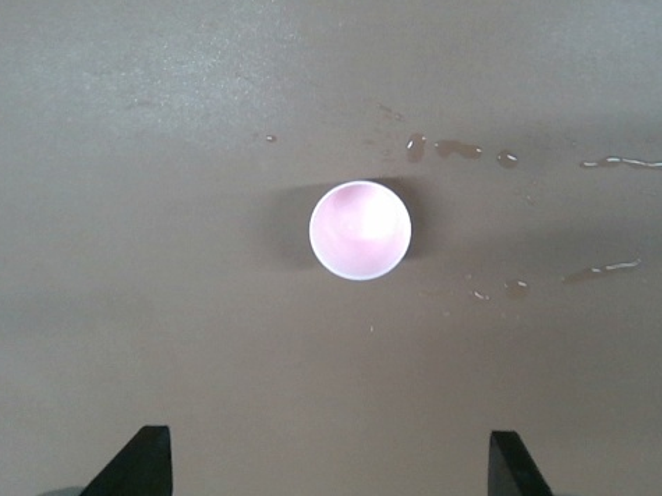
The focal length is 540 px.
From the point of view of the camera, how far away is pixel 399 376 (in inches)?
20.86

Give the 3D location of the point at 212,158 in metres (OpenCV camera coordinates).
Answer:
(-0.104, -0.079, 0.485)

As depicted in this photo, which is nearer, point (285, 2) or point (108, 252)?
point (285, 2)

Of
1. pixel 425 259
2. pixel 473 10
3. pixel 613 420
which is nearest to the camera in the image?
pixel 473 10

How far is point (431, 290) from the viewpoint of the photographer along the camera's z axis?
1.657 ft

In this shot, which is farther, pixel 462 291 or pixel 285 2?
pixel 462 291

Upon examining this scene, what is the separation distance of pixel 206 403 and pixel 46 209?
0.24 m

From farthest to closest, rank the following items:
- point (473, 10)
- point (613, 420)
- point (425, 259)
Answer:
1. point (613, 420)
2. point (425, 259)
3. point (473, 10)

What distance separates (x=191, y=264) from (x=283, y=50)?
208 mm

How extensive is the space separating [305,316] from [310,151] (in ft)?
0.51

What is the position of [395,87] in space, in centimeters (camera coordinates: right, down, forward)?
(5.5, -13.7, 46.0)

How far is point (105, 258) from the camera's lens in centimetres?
51.4

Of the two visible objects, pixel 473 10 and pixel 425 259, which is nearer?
pixel 473 10

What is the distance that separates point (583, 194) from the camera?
1.556 feet

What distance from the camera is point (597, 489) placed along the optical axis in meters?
0.55

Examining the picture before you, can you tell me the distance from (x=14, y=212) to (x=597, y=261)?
53.8cm

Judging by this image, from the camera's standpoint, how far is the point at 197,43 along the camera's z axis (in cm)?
46.0

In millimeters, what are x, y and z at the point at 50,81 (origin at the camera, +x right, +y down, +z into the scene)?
(-238, -142, 475)

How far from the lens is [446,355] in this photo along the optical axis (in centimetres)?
52.1

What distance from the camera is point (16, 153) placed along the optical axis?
493 mm

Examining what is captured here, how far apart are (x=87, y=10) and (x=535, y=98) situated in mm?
383

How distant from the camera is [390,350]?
1.715ft

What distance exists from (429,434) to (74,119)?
0.45m
